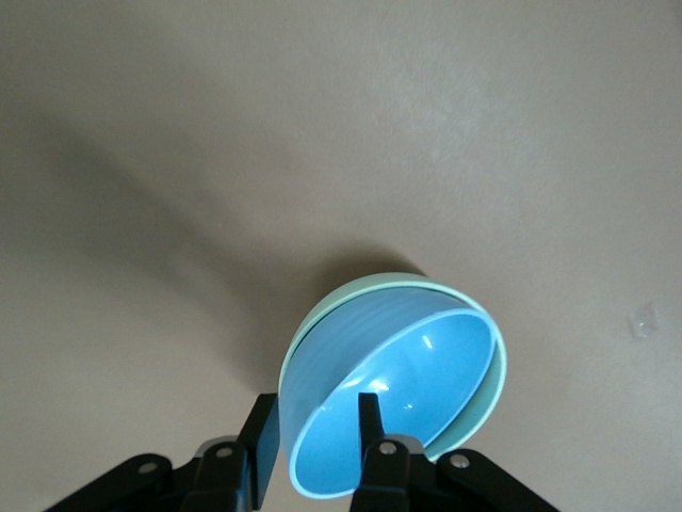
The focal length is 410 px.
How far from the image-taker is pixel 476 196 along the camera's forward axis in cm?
26.2

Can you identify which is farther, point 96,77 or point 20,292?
point 20,292

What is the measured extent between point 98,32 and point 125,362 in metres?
0.195

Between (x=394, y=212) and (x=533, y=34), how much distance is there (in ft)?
0.415

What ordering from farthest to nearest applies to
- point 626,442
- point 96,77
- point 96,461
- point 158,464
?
1. point 626,442
2. point 96,461
3. point 96,77
4. point 158,464

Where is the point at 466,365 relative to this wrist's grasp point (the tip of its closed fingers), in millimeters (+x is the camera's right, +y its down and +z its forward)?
(86, 3, 91)

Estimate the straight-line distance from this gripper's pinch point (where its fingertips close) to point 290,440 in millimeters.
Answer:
26

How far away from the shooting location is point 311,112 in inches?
9.11

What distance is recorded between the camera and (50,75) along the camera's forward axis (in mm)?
209

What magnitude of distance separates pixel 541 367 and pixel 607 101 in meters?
0.193

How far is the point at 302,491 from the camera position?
0.643 ft

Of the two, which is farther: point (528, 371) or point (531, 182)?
point (528, 371)

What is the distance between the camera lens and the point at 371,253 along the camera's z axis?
26.6 cm

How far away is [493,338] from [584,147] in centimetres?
13.6

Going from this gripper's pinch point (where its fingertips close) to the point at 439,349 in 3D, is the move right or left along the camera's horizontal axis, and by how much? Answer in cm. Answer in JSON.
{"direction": "right", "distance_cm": 7.1}

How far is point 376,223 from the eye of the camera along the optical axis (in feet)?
0.852

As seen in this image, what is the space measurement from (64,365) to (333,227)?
19.7cm

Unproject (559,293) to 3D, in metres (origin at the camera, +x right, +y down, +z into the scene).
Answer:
(0.155, 0.024, 0.296)

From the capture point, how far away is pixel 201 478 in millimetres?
103

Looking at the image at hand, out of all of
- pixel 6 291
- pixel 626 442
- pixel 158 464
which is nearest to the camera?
pixel 158 464

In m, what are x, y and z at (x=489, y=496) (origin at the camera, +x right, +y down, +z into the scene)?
(0.033, 0.054, 0.094)

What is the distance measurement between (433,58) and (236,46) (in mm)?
107

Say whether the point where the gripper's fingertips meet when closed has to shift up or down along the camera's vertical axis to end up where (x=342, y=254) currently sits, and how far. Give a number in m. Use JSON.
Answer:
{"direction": "up", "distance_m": 0.066}

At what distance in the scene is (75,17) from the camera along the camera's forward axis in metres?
0.201

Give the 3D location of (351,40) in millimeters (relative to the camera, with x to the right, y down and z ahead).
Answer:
(4, -118, 221)

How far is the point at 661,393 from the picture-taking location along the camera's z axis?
1.134ft

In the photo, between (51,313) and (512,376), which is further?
(512,376)
